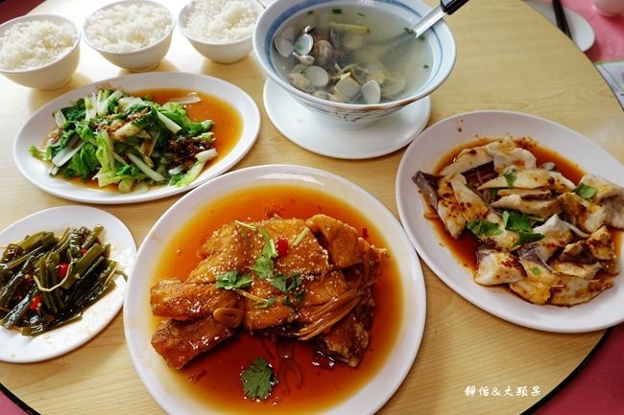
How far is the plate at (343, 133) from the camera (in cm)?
52.0
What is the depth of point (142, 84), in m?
0.462
